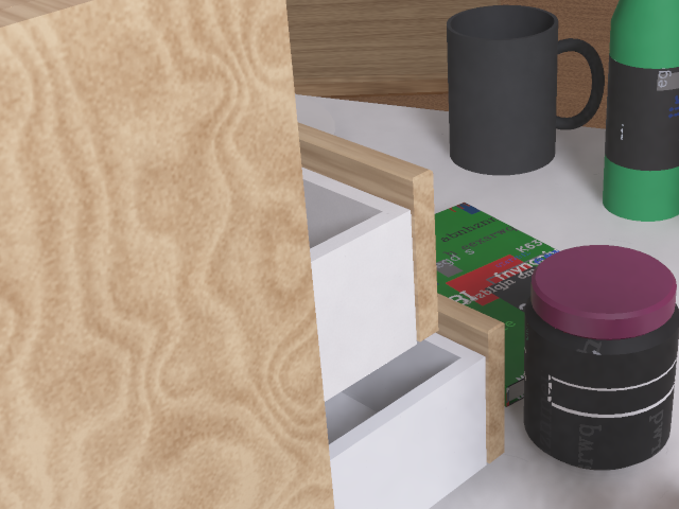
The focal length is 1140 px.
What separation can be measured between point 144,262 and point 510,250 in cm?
44.6

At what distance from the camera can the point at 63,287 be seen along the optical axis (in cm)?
33.2

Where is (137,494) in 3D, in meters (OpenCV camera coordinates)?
(-0.067, 0.079, 0.379)

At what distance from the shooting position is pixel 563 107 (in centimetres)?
257.2

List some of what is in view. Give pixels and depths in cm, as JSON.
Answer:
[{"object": "mug", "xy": [509, 88], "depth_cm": 85.7}, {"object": "jar", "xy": [601, 356], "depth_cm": 54.3}]

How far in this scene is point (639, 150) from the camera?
0.786 m

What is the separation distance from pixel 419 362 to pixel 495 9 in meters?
0.434

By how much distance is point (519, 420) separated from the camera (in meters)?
0.625

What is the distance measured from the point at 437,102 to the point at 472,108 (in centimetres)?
179.7

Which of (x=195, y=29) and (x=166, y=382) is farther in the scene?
(x=166, y=382)

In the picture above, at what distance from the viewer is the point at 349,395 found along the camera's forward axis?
2.053 feet

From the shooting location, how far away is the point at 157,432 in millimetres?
376

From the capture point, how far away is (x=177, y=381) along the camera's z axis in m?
0.375

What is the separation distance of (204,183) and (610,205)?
0.525 m

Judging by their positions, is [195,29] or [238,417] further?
[238,417]

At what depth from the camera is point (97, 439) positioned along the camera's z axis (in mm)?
359

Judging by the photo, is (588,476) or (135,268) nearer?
(135,268)

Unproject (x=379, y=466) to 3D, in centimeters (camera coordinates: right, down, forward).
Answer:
(1.8, 9.4, 50.9)
